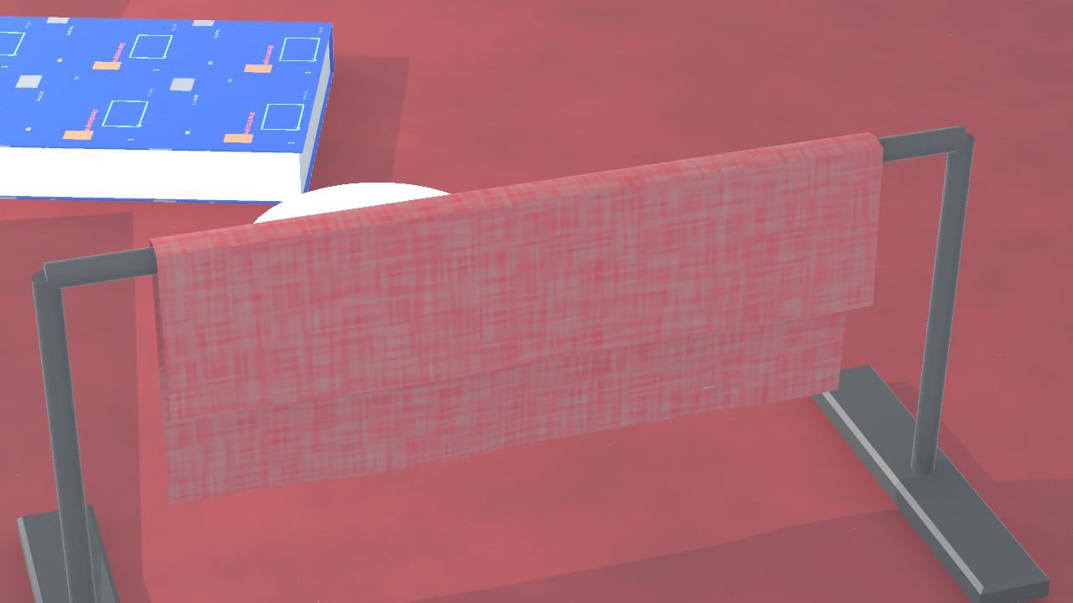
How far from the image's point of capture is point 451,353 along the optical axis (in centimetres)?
83.8

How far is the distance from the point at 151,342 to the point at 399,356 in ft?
0.84

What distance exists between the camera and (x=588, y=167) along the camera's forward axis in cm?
120.4

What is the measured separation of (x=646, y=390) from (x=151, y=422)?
0.23 metres

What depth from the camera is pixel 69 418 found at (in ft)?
2.65

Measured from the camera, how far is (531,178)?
1.19m

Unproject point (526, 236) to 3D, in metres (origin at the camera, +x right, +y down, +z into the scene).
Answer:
(-0.004, -0.023, 0.826)

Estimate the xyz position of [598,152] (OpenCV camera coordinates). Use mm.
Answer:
(32, -78, 1217)

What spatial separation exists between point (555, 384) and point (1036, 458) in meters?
0.23

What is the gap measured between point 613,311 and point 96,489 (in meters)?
0.24

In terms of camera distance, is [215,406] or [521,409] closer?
[215,406]

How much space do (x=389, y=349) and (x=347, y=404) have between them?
41 mm

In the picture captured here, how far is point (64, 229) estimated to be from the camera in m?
1.14

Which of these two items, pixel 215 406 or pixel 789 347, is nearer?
pixel 215 406

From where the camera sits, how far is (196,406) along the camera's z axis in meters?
0.82

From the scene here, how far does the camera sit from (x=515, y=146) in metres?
1.22

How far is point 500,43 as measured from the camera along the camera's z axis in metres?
1.33

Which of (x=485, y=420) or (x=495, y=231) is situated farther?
(x=485, y=420)

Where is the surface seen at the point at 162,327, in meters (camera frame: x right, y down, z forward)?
(-0.132, 0.009, 0.817)

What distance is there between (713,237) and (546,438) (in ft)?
0.36

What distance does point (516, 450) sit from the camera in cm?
98.4
